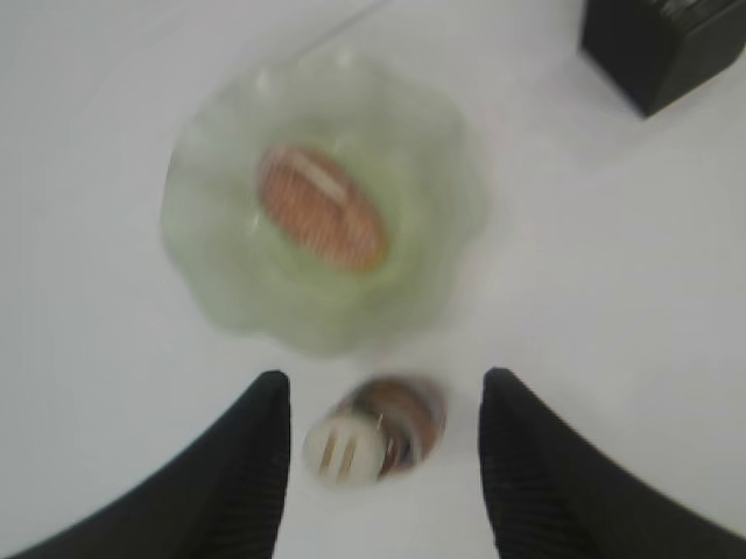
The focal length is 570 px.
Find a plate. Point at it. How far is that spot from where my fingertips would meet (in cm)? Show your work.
Where the fingertips would meet: at (384, 412), depth: about 12.0 cm
Plate: at (223, 292), depth: about 39.0 cm
Forward = object depth - fingertip depth = 39.0 - 12.0 = 27.0 cm
Right of the fingertips: about -10.4 cm
Down from the fingertips: about -1.0 cm
Distance = sqrt(forward^2 + right^2 + down^2) = sqrt(27.0^2 + (-10.4)^2 + (-1.0)^2) = 29.0 cm
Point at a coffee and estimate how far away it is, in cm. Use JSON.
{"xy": [375, 443], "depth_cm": 22.8}
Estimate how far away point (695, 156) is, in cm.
37.1
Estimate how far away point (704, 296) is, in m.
0.356
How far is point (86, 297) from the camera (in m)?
0.454
